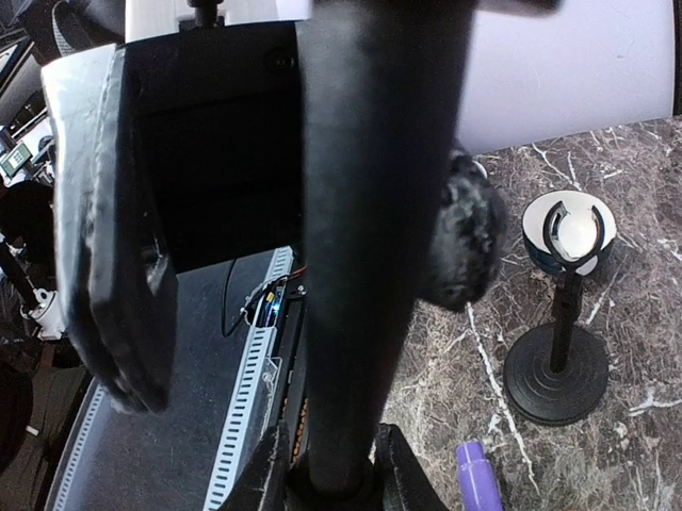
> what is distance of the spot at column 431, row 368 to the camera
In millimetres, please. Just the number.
379
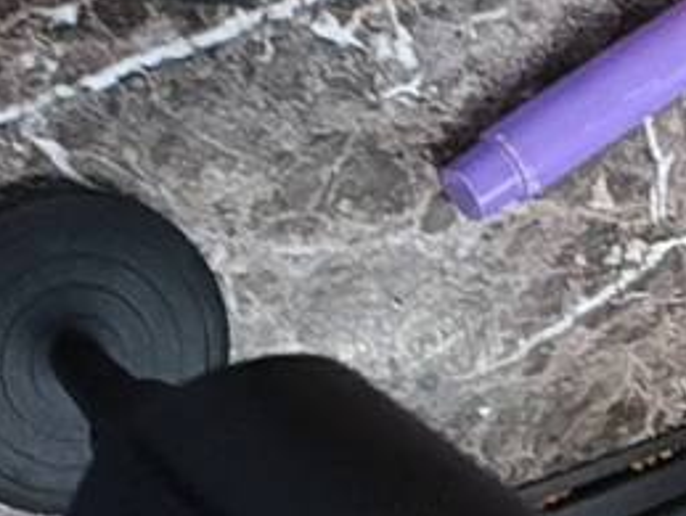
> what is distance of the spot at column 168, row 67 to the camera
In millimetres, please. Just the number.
299
